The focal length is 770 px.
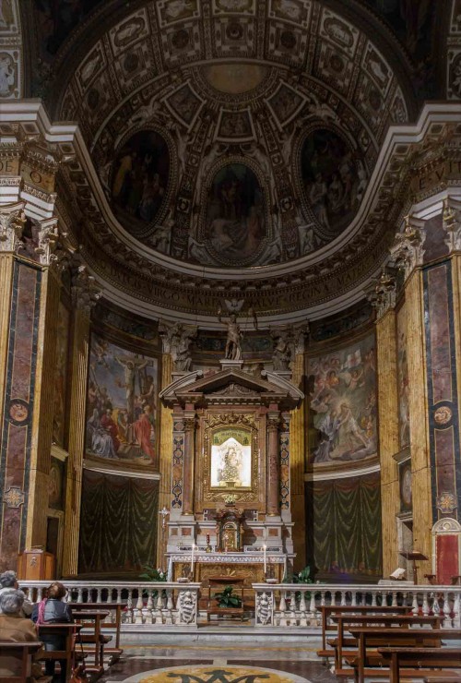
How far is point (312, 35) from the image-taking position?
20.3 meters

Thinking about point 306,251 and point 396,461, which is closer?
point 396,461

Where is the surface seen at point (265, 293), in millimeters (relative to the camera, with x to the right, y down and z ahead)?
(1150, -1568, 24781)

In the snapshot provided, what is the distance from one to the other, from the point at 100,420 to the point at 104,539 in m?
3.19

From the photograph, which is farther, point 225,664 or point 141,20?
point 141,20

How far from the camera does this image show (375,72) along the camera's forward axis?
19453mm

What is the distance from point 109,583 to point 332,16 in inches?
574

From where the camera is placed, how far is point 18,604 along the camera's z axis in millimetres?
6582

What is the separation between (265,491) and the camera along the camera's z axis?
757 inches

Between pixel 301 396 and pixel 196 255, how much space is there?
7.59 meters

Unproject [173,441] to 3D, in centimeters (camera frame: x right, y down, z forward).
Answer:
(-149, 263, 2012)

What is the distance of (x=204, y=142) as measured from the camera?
80.9ft

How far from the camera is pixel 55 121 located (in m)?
17.8

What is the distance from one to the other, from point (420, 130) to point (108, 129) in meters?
9.00

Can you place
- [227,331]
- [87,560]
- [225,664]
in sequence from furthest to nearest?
1. [227,331]
2. [87,560]
3. [225,664]

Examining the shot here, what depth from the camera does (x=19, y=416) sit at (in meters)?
15.8

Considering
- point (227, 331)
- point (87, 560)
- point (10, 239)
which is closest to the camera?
point (10, 239)

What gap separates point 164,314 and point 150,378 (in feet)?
7.01

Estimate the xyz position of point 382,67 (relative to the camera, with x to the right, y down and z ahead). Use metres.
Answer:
(3.78, -6.81, 19.05)

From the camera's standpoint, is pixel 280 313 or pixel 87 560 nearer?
pixel 87 560

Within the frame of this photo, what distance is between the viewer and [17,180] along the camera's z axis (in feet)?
55.6

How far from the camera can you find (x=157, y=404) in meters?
23.3

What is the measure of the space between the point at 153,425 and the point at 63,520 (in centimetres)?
522
